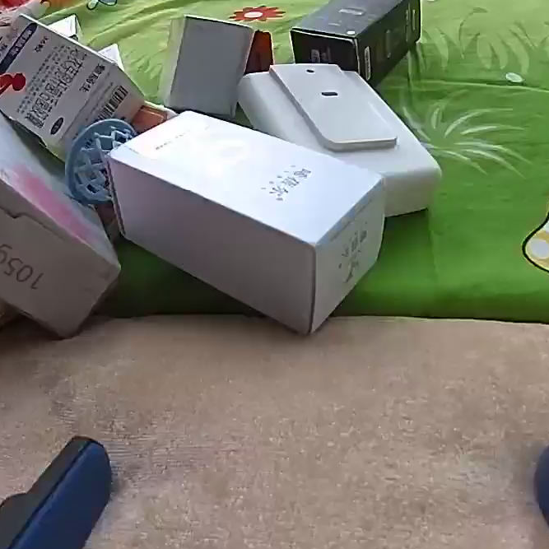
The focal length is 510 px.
The white box at column 276, row 222 stays where it is. Does the black box at column 363, row 33 need to be moved left or right to reach it?
A: left
B: right

A

If the gripper picked up the white box at column 276, row 222, would it bring it closer to the camera or farther from the camera to place it at the black box at column 363, row 33?
A: closer
B: farther

B

Ignoring horizontal offset, is the black box at column 363, row 33 down or up from the white box at column 276, row 222 in the frame?
A: down
B: up

B

Looking at the gripper camera image, is the white box at column 276, row 222 narrower than 2cm?
A: Yes
B: No

B

